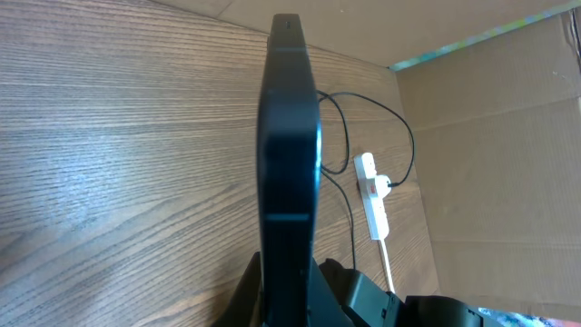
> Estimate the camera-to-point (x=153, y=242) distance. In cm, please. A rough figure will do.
33
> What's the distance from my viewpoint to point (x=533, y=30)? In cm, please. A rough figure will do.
77
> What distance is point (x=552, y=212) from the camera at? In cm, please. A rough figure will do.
78
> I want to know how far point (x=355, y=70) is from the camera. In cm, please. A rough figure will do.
78
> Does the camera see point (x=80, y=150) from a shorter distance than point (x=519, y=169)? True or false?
true
